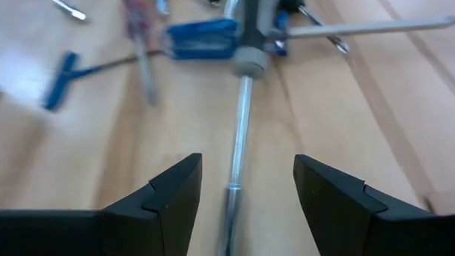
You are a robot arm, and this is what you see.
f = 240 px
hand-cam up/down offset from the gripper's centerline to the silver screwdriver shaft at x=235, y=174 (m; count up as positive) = -0.02
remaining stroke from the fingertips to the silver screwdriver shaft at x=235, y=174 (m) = 0.02
